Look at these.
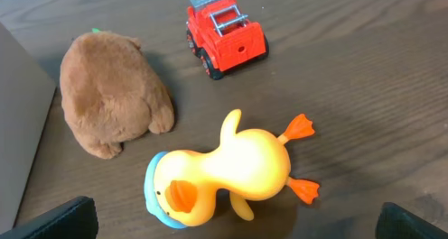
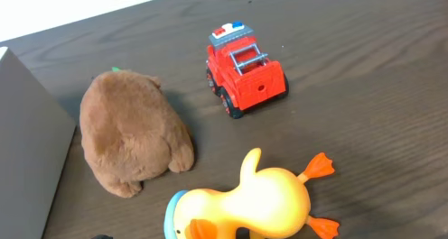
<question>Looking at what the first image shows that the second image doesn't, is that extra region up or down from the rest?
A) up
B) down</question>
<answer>B</answer>
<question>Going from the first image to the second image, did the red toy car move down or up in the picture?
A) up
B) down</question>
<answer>B</answer>
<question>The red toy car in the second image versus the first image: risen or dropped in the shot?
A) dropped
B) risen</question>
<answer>A</answer>
